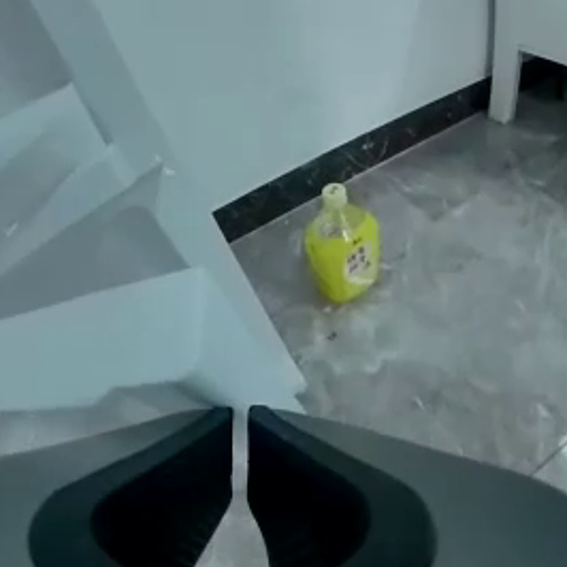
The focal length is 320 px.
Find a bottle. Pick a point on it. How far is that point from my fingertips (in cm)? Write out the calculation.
Where the fingertips would meet: at (228, 410), depth: about 10.7 cm
Bottle: at (344, 235), depth: about 41.7 cm
Ahead = object depth - fingertip depth = 41.7 - 10.7 = 31.0 cm
Right of the fingertips: about 13.5 cm
Down from the fingertips: about -8.5 cm
Total distance = sqrt(ahead^2 + right^2 + down^2) = sqrt(31.0^2 + 13.5^2 + (-8.5)^2) = 34.9 cm
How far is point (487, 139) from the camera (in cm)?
64.5
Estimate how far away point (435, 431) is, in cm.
35.4
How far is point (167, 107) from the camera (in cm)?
47.1
